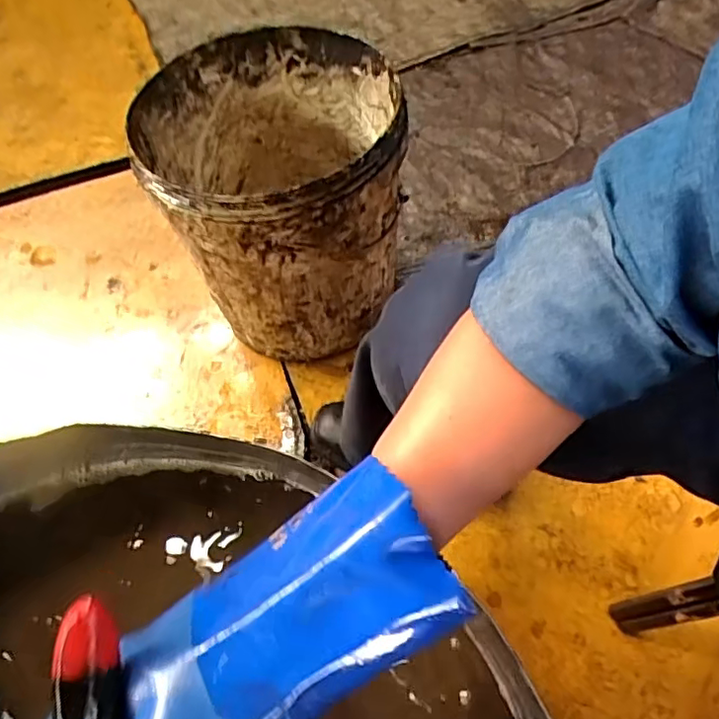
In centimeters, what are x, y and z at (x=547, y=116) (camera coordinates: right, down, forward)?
(30.1, -39.0, 93.8)

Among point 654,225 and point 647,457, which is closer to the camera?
point 654,225

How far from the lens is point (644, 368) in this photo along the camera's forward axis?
0.931 feet

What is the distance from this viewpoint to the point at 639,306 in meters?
0.27

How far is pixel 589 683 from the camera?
0.66 metres

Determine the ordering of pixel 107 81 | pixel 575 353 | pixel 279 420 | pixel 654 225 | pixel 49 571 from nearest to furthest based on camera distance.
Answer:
pixel 654 225, pixel 575 353, pixel 49 571, pixel 279 420, pixel 107 81

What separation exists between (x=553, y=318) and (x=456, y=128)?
74.9cm

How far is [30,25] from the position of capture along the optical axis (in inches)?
48.79

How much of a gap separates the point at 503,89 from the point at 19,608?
0.94 meters

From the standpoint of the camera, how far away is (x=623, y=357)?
0.28 m

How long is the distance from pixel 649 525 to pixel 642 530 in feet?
0.04

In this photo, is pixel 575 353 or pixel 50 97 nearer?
pixel 575 353

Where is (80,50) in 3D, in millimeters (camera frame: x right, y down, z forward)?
(-526, -582, 1106)

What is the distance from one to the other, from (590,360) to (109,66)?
1107 millimetres

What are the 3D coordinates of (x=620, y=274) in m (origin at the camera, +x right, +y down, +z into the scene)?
(0.119, -0.039, 0.267)

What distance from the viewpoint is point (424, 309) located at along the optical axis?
0.38 m

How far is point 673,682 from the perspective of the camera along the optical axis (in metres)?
0.65

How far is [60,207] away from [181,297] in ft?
0.92

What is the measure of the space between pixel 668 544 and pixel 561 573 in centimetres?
13.7

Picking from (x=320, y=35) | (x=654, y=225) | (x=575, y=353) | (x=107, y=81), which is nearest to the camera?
(x=654, y=225)

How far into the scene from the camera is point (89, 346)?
89.4cm

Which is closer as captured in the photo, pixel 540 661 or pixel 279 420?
pixel 540 661

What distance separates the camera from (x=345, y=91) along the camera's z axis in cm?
72.6
